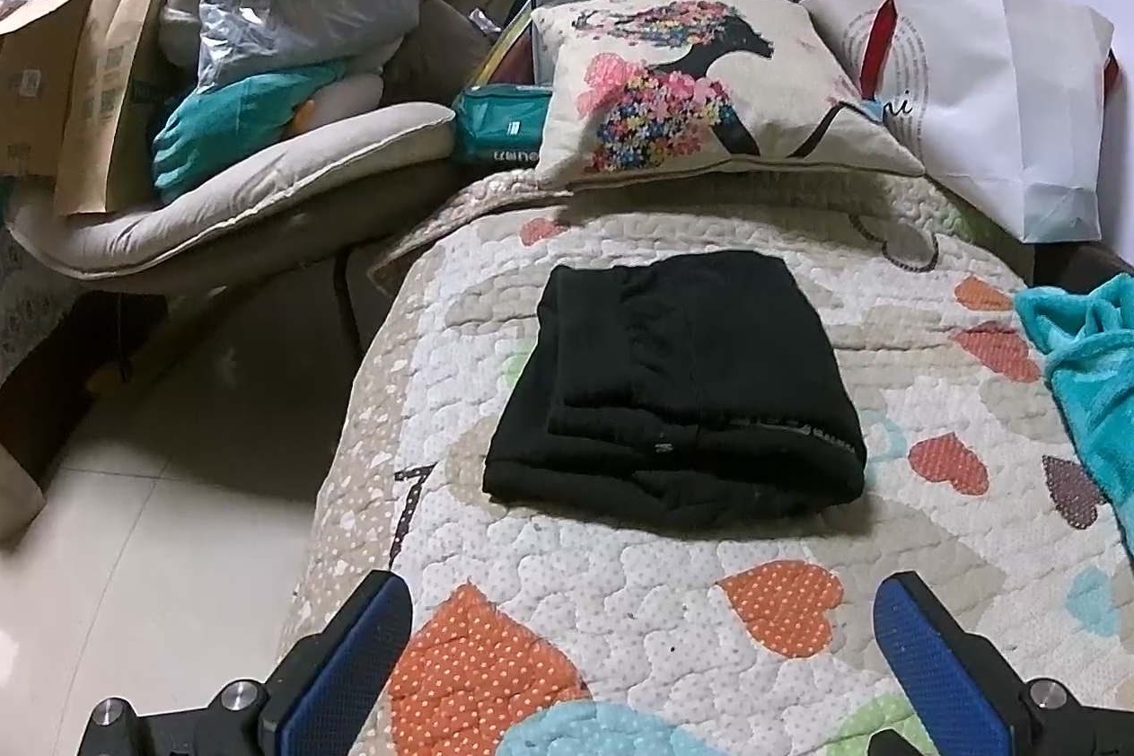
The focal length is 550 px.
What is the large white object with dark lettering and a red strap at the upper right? A white carrier bag
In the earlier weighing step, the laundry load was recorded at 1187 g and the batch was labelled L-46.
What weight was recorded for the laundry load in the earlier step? 1187 g
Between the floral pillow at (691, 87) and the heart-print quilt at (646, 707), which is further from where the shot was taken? the floral pillow
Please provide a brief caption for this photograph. Folded black garment on a patterned bed
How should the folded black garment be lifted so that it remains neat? Grip all of its layers together firmly and lift it slowly, keeping it level.
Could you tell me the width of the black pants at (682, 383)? approximately 7.1in
